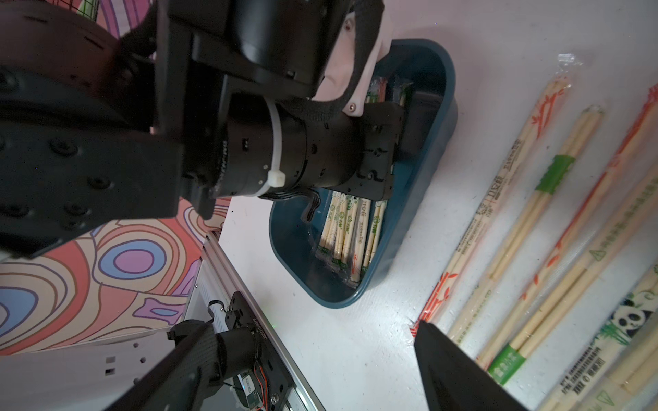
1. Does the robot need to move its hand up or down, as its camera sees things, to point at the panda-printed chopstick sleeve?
down
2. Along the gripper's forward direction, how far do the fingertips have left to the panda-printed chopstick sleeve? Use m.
0.026 meters
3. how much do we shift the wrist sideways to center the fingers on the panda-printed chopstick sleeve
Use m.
0.174 meters right
